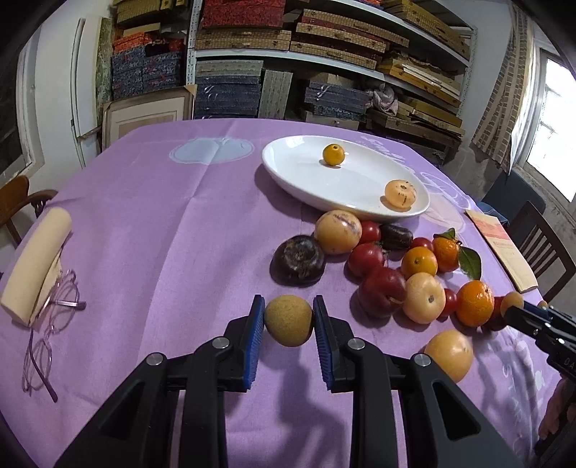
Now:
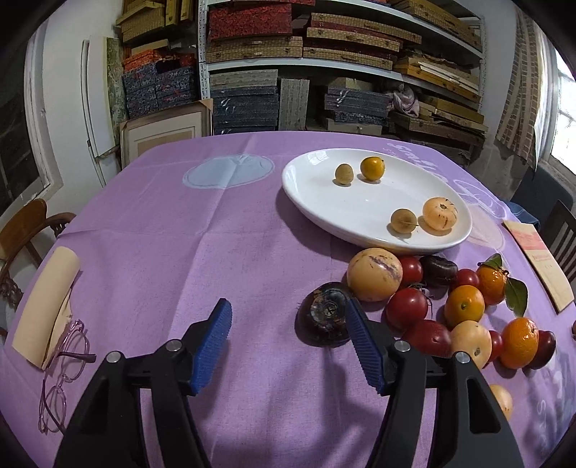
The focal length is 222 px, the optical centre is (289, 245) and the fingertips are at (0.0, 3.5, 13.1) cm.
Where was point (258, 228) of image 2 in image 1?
[239, 196]
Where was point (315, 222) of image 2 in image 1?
[289, 191]
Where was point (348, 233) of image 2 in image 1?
[317, 198]
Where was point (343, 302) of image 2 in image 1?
[311, 248]
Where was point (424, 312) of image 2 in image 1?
[381, 263]
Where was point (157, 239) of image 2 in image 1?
[146, 204]
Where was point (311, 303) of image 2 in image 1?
[284, 248]
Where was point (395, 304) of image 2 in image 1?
[355, 255]
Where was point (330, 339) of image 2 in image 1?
[300, 278]
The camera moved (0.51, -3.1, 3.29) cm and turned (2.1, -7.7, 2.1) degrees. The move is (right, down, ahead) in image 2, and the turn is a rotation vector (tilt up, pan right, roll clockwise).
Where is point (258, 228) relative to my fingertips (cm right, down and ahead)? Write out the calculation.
In image 1: (239, 196)
Lens distortion: too large to triangulate
Depth by eye ≈ 24.0 cm
Right of the camera = (x - centre x) · depth / focal length = (258 - 289) · 24.0 / 222 = -3.4 cm
Down from the camera = (y - centre y) · depth / focal length = (228 - 245) · 24.0 / 222 = -1.8 cm
From the fingertips = (right, down, depth) - fingertips = (-3.4, -1.8, 24.0) - (0.0, 3.5, 13.1) = (-3.4, -5.3, 10.9) cm
Would closing now pinch that exact spot? no
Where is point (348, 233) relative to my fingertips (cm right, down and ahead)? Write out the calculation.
In image 1: (317, 198)
Lens distortion: small
Corrected for the turn = (317, 198) rotated by (-2.1, 7.7, -2.1) degrees = (346, 204)
Shift in y = 204 - 233 = -29 px
Pixels from centre = 204 - 245 = -41 px
Depth = (focal length · move down - pixels from centre · move ahead) / shift = (222 · (-3.1) - (-41) · 3.29) / (-29) = (-688.2 - (-134.89)) / (-29) = -553.31 / (-29) = 19.1 cm
Right of the camera = (x - centre x) · depth / focal length = (348 - 289) · 19.1 / 222 = 5.1 cm
Down from the camera = (y - centre y) · depth / focal length = (233 - 245) · 19.1 / 222 = -1.0 cm
From the fingertips = (right, down, depth) - fingertips = (5.1, -1.0, 19.1) - (0.0, 3.5, 13.1) = (5.1, -4.5, 6.0) cm
Would closing now pinch that exact spot? no
